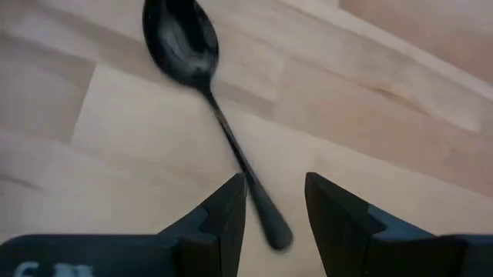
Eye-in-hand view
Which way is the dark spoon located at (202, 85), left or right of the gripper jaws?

left

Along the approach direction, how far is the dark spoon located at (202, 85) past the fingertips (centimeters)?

5.8 cm

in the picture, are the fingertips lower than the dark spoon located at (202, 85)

yes

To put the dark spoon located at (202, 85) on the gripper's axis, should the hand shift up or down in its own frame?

up

